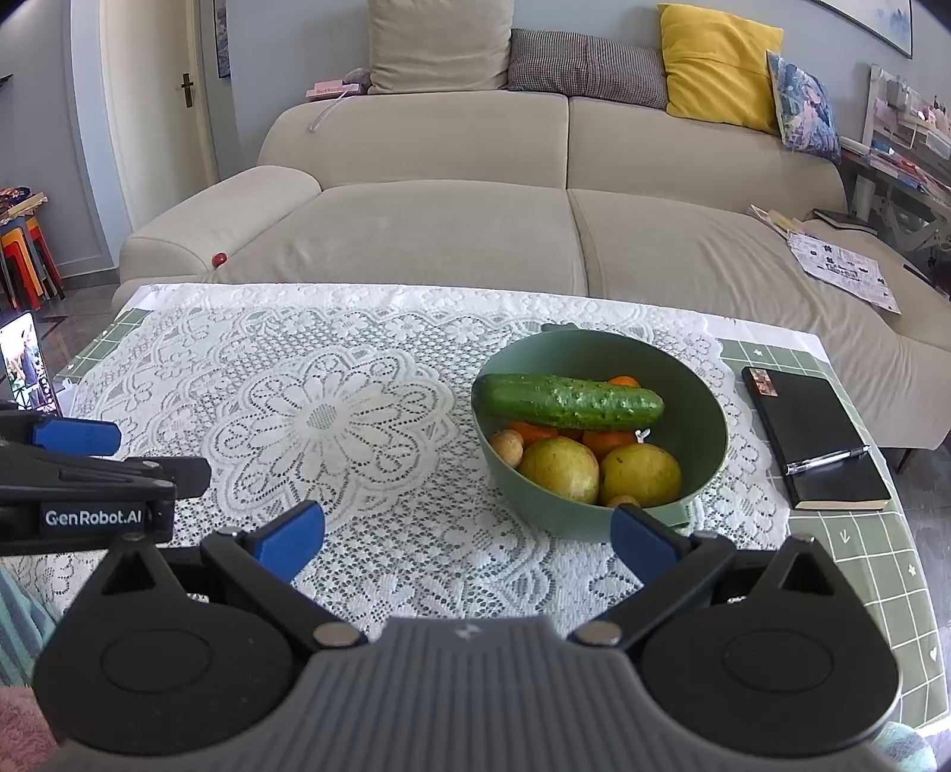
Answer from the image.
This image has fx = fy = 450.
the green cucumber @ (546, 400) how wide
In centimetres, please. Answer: Probably around 3.7 cm.
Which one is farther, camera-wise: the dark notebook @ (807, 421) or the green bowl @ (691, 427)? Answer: Looks like the dark notebook.
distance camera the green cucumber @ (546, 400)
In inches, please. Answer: It's roughly 12.1 in from the lens.
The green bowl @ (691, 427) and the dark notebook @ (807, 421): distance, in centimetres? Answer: Somewhere around 19.7 cm.
